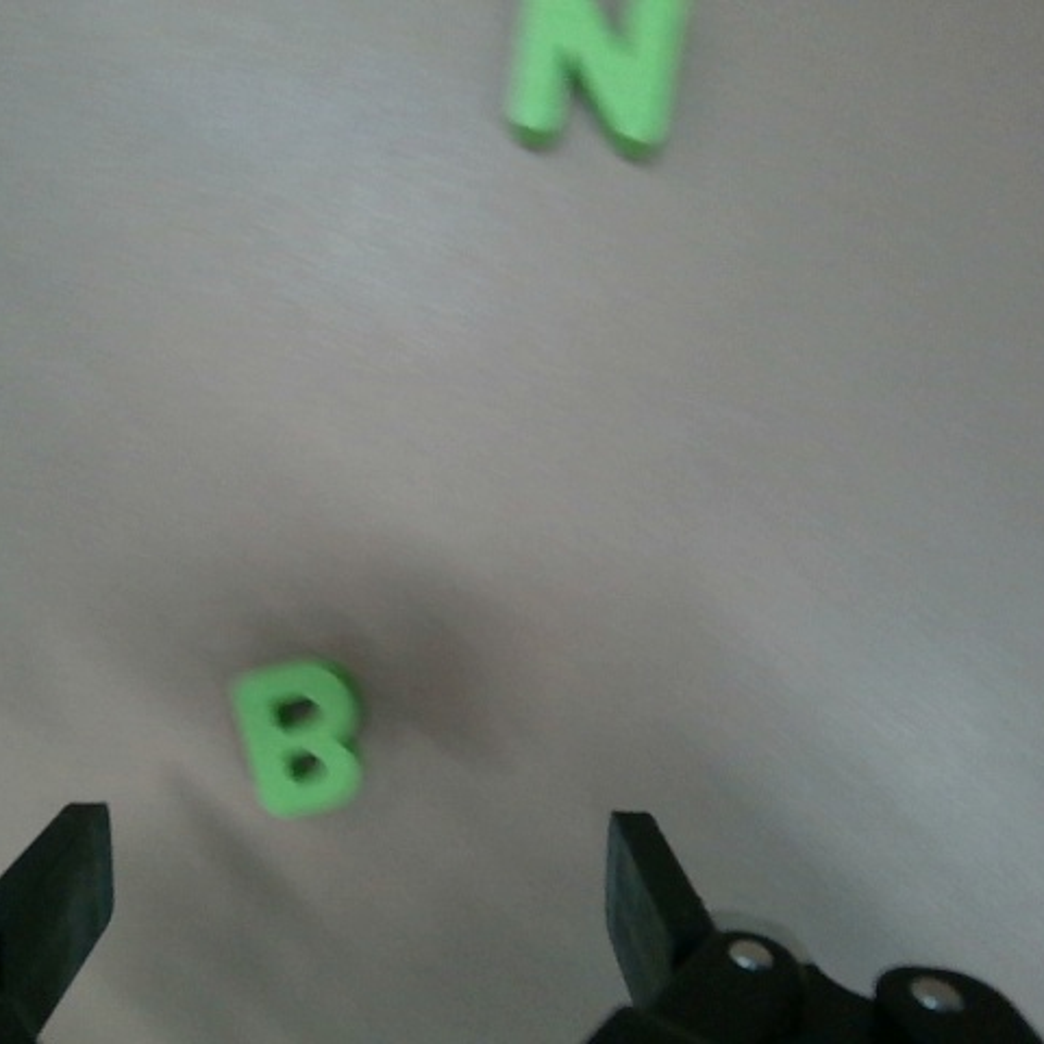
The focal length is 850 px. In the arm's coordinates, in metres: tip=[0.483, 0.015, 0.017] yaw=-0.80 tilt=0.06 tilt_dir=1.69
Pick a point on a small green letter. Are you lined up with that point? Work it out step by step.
Small green letter: pixel (299, 707)
Where the gripper would land: (372, 803)
Offset right in the image ~ -0.015 m
Offset up in the image ~ 0.022 m
Image right, in the arm's axes = (cos(yaw), sin(yaw)) = (cos(-0.80), sin(-0.80)) = (0.697, -0.717)
Image up, in the arm's axes = (-sin(yaw), cos(yaw)) = (0.717, 0.697)
Move = offset right * image right + offset up * image up = -0.015 * (0.697, -0.717) + 0.022 * (0.717, 0.697) = (0.005, 0.026) m
New position = tip + move = (0.483, 0.015) + (0.005, 0.026) = (0.488, 0.041) m
Length of the move = sqrt(0.005**2 + 0.026**2) = 0.026 m
Lined up (within 0.02 m)? 0.026 >= 0.02, so no
